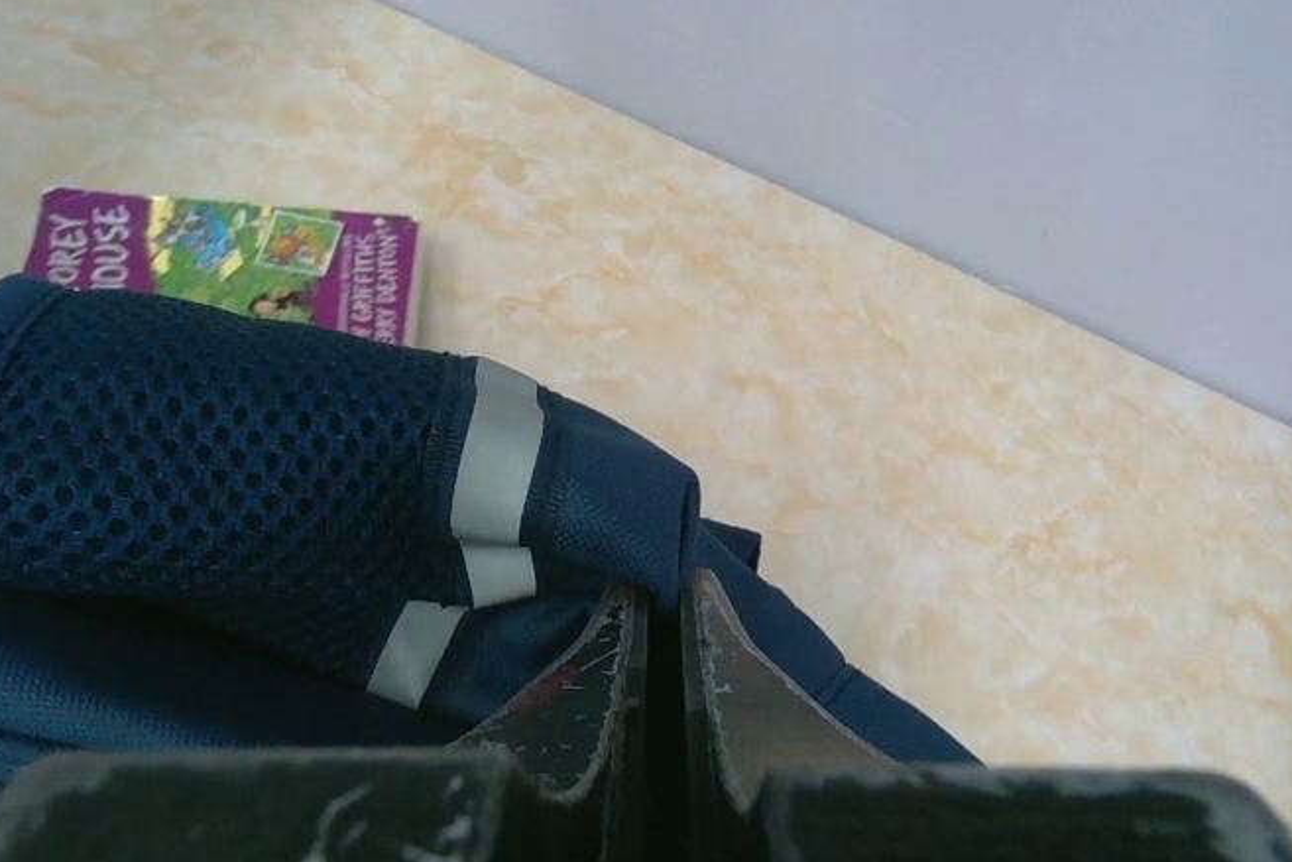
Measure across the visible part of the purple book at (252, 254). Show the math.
Actual span ≈ 20.3 cm
Opposite edges: (39, 216), (419, 284)
Span in the image = √((419 − 39)² + (284 − 216)²) = 386 px
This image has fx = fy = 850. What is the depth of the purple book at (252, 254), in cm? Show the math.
Depth = focal length × actual span / span in the image = 850 × 20.3 / 386 = 44.7 cm
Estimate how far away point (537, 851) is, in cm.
3.8
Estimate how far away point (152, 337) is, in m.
0.128
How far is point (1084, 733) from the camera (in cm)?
49.5
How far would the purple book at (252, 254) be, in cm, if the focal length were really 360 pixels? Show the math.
Depth = focal length × actual span / span in the image = 360 × 20.3 / 386 = 18.9 cm
